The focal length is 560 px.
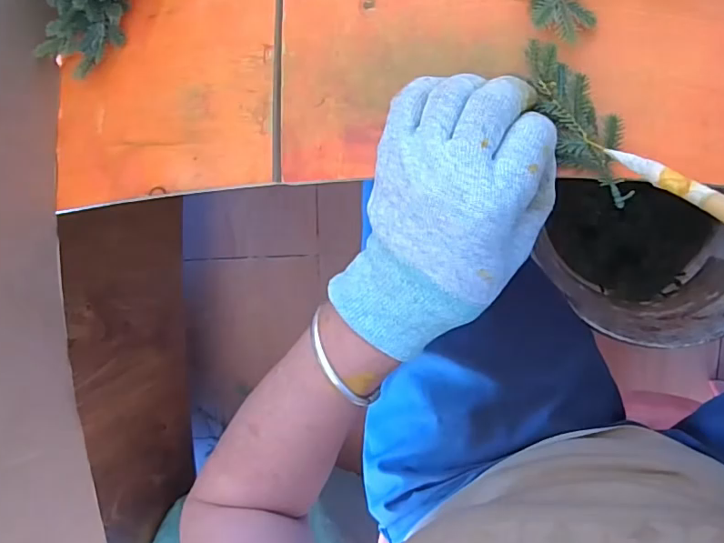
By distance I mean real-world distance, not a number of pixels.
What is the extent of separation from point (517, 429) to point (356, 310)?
19.7 cm

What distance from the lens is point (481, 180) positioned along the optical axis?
0.227 metres

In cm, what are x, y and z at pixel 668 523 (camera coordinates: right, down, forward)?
(16.2, 12.8, 24.2)

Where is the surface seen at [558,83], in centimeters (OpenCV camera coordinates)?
(9.5, -9.7, 25.7)

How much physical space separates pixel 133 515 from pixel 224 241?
18.04 inches

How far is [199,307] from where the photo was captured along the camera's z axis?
36.63 inches

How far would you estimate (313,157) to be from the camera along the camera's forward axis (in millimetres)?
314

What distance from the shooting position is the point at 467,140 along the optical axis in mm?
229

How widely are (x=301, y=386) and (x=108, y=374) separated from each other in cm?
44.4

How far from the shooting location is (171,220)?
769 mm

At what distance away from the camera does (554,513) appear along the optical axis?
0.273 metres

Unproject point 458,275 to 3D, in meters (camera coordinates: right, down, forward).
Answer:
(0.042, 0.002, 0.246)

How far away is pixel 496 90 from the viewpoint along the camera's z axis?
230 millimetres

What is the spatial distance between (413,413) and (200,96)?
0.928 feet

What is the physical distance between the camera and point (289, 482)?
12.68 inches

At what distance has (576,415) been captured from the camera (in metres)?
0.404
